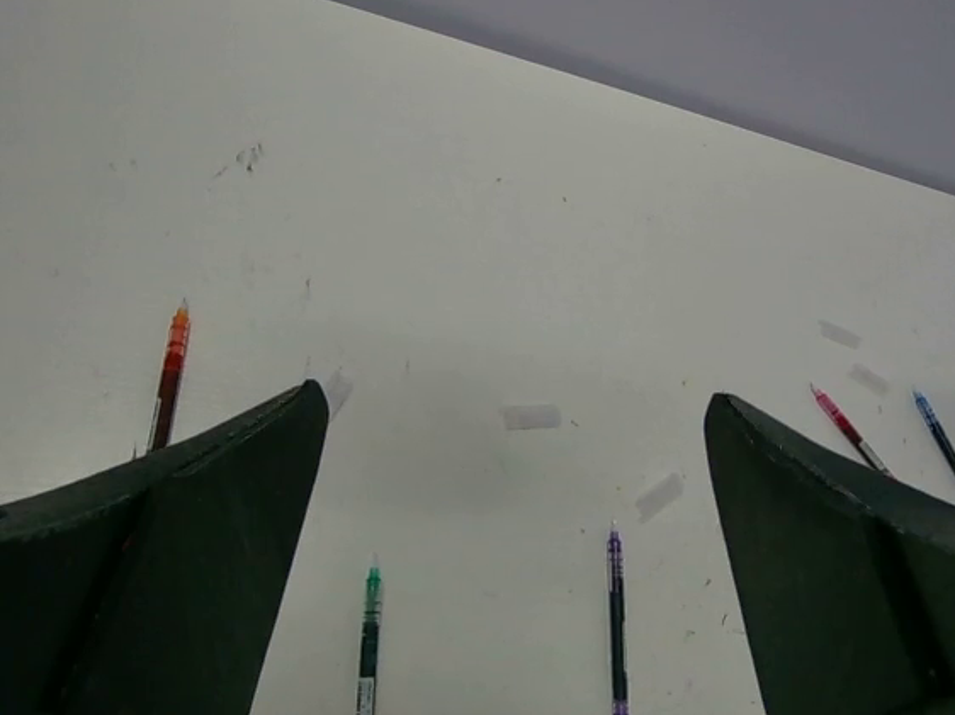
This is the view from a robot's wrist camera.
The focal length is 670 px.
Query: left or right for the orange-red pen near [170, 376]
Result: left
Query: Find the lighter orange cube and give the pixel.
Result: no lighter orange cube in this image
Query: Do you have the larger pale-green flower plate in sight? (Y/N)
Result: N
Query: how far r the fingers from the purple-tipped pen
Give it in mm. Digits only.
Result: 342
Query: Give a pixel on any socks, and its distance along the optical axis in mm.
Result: no socks visible
